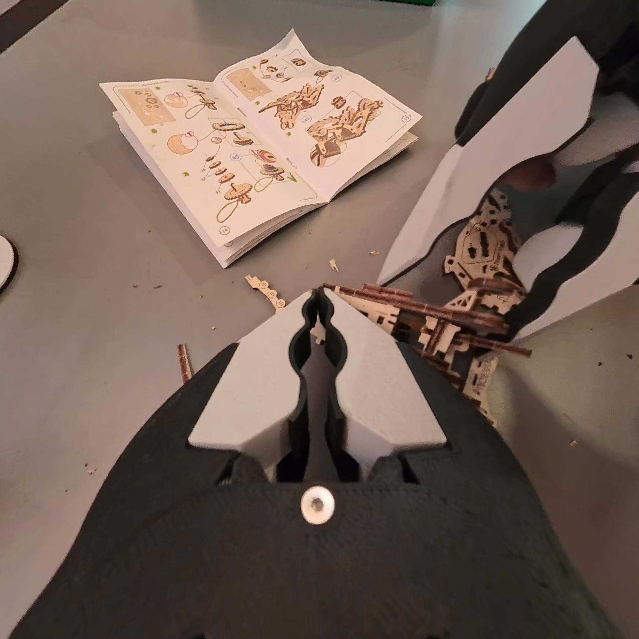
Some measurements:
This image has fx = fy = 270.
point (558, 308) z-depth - 4.6 inches
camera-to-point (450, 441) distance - 2.5 inches
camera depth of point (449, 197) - 4.2 inches
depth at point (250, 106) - 8.6 inches
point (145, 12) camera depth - 10.7 inches
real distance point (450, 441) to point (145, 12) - 17.7 inches
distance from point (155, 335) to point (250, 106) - 7.7 inches
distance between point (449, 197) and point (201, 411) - 4.6 inches
